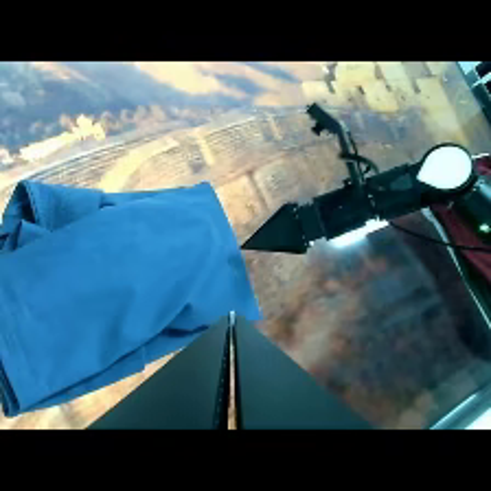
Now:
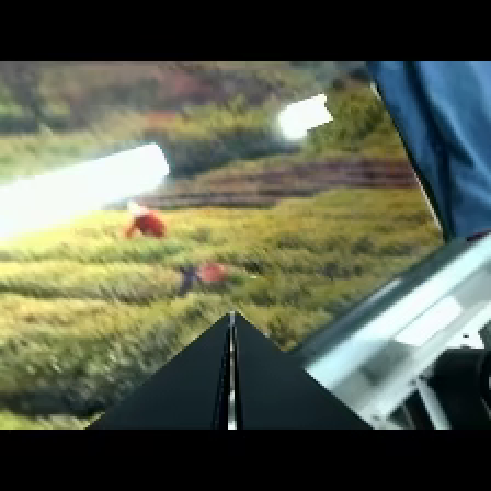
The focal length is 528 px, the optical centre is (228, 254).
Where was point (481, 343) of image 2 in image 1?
out of view
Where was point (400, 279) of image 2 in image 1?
[465, 402]
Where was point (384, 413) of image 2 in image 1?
out of view
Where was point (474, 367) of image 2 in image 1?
out of view
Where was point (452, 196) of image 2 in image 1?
out of view
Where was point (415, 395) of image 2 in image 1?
out of view
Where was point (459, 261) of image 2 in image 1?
out of view
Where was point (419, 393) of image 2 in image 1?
out of view
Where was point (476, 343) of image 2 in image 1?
out of view
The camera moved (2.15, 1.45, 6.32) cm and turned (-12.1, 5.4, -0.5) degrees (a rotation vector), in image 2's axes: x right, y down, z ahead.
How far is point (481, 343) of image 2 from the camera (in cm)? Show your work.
In image 1: out of view, so can't triangulate
Depth by eye ≈ 84.3 cm
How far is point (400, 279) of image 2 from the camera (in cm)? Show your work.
In image 1: (465, 402)
Lens distortion: small
Corrected for the turn = (465, 402) rotated by (12.1, -5.4, 0.5) degrees = (400, 285)
Shift in y = 285 − 279 = 6 px, too small to triangulate
Depth by eye ≈ 78.6 cm
